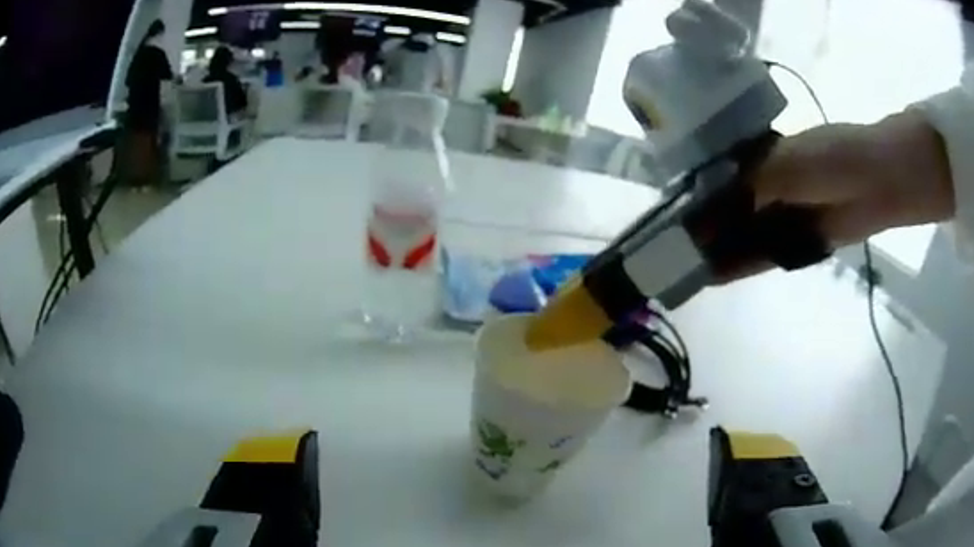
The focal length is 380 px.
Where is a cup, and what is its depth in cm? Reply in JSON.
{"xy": [542, 404], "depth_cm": 13.7}
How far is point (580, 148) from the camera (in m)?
2.994
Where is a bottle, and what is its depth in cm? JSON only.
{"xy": [413, 166], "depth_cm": 22.1}
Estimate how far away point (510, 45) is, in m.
5.202
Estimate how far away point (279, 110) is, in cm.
402.7
